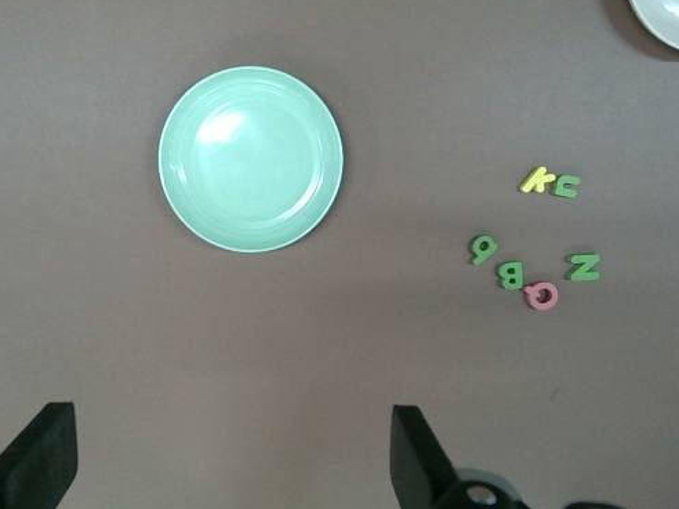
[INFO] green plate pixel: 251,160
